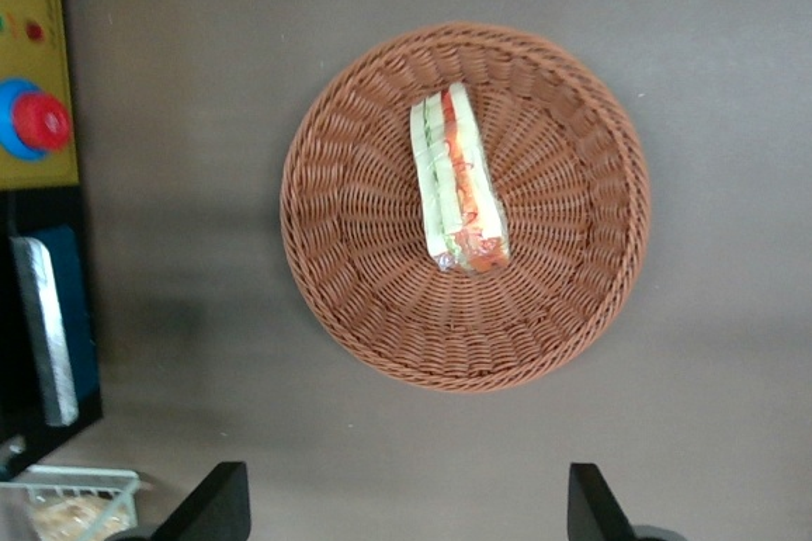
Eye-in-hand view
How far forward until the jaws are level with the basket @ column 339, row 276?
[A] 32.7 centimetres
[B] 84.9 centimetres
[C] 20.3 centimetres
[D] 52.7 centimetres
[A]
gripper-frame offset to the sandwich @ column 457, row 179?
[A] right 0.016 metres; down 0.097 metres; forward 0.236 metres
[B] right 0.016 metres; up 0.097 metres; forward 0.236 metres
[B]
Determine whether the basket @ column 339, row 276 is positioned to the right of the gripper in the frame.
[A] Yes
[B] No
[B]
